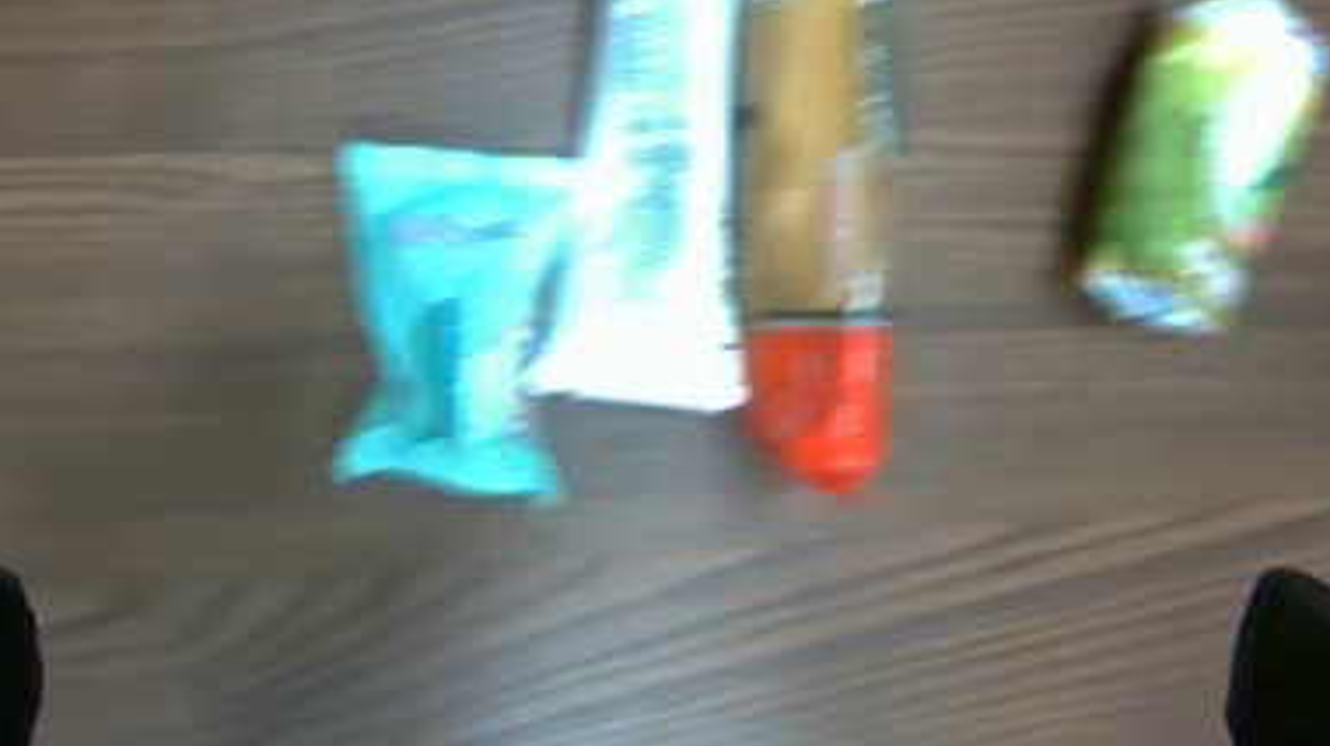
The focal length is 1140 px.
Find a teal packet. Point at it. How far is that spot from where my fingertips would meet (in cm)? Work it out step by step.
Where the fingertips would meet: pixel (605, 632), depth ~ 9.5 cm
Teal packet: pixel (460, 215), depth ~ 42.3 cm
Ahead = object depth - fingertip depth = 42.3 - 9.5 = 32.8 cm
Right of the fingertips ~ -5.7 cm
Down from the fingertips ~ -3.9 cm
Distance = sqrt(ahead**2 + right**2 + down**2) = sqrt(32.8**2 + (-5.7)**2 + (-3.9)**2) = 33.5 cm
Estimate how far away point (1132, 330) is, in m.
0.480
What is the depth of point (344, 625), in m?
0.429
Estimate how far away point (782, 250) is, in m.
0.418
